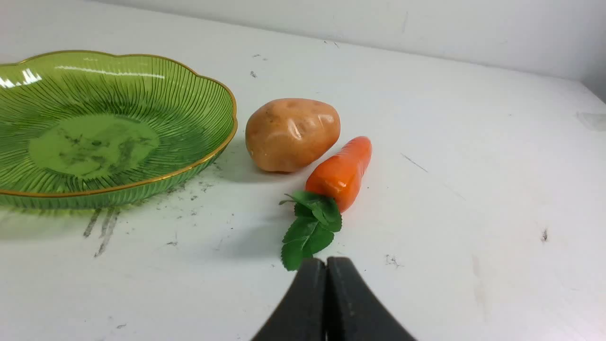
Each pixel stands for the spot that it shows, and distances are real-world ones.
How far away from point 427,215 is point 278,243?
14.2 cm

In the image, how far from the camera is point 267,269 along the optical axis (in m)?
0.307

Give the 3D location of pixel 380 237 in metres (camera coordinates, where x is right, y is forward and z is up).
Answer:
(0.056, 0.352, -0.049)

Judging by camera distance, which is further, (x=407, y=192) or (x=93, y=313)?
(x=407, y=192)

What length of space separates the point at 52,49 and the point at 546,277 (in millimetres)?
608

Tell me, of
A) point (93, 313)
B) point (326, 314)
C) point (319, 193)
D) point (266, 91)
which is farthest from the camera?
point (266, 91)

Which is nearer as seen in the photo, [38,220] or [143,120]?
[38,220]

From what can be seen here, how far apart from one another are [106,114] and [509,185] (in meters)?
0.419

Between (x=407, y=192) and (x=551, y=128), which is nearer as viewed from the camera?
(x=407, y=192)

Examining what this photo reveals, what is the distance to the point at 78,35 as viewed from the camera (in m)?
0.596

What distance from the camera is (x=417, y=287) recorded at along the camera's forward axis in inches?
12.38

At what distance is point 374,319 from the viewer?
82 millimetres

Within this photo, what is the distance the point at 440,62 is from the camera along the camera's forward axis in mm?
739

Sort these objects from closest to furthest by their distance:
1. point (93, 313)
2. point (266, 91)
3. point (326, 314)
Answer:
point (326, 314) → point (93, 313) → point (266, 91)

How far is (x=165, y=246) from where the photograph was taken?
0.310 metres

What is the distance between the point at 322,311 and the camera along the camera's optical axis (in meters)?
0.089

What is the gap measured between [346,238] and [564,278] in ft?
0.584

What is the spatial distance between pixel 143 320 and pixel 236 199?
130 millimetres

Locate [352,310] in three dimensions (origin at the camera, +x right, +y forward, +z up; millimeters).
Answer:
(8, 86, -26)

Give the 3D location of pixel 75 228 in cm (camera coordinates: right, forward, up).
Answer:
(-17.1, 31.2, -3.6)

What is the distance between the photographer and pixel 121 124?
42.9 cm

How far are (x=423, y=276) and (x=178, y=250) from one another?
182mm

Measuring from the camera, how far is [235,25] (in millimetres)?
732
